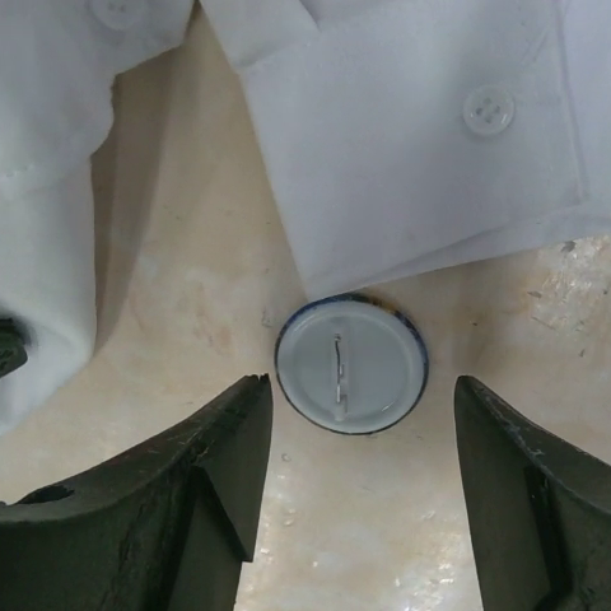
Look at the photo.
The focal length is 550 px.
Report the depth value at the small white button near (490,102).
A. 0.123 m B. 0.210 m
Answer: A. 0.123 m
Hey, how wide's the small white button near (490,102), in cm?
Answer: 1.1 cm
